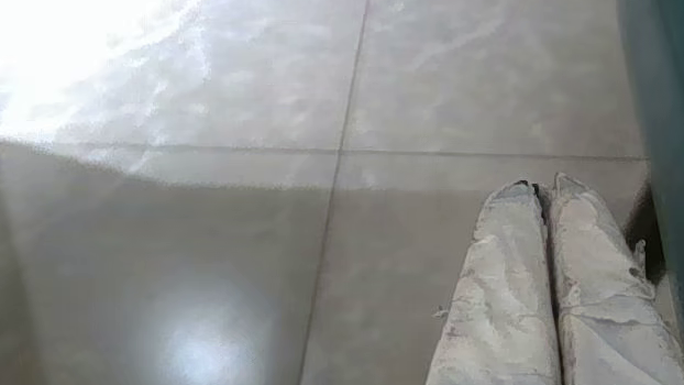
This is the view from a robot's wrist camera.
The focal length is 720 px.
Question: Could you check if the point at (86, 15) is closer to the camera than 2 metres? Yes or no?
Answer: Yes

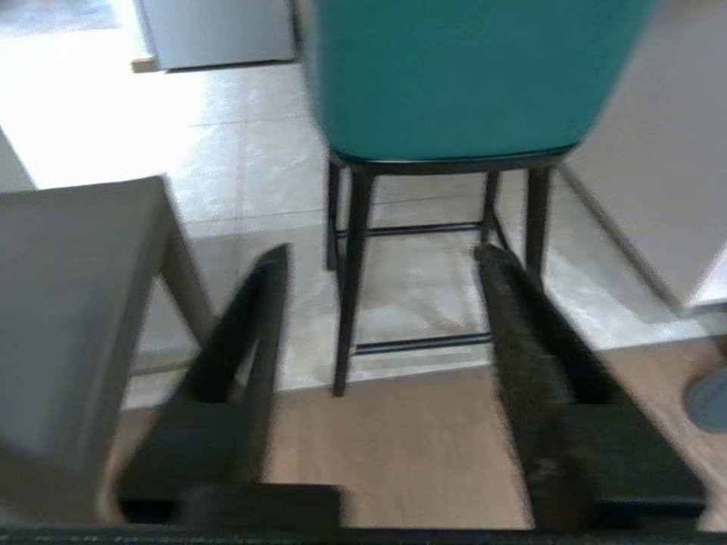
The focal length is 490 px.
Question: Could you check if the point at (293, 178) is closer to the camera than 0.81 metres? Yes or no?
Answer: No

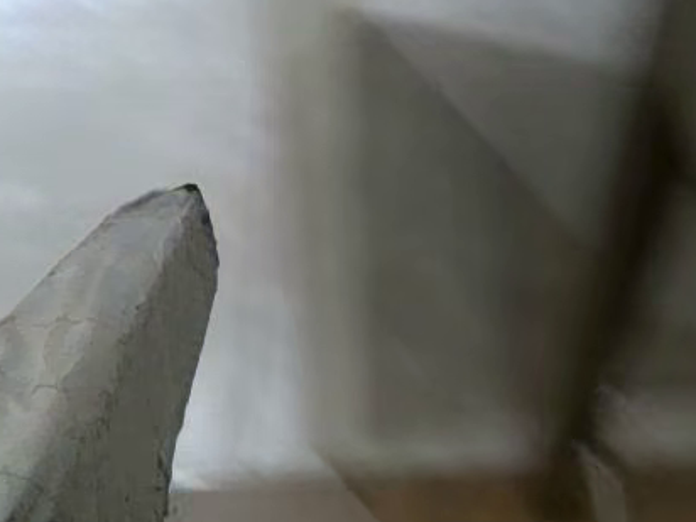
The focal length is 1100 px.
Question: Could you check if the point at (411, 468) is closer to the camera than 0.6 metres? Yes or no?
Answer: No

